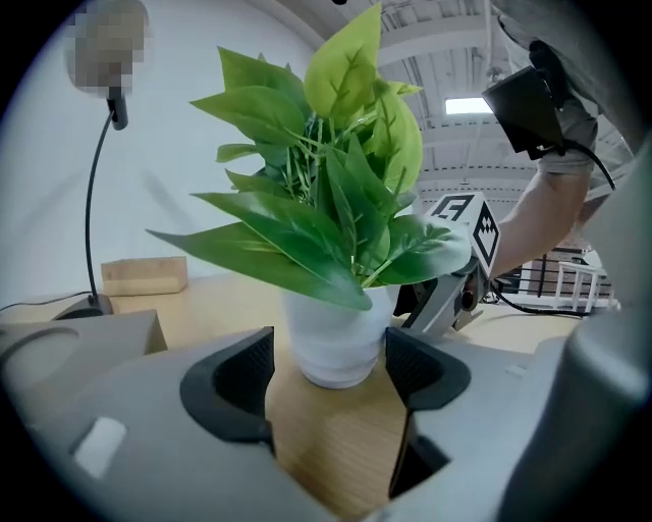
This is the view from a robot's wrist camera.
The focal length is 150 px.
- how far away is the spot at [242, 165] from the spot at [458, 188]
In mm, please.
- ~5285mm.
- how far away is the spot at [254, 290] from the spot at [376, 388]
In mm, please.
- ~340mm.
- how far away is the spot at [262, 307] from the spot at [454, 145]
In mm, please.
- ~3982mm.
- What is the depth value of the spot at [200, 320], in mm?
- ~196mm.
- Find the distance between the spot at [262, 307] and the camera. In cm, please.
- ~26.3cm.
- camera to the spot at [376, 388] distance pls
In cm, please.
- ~10.4cm.
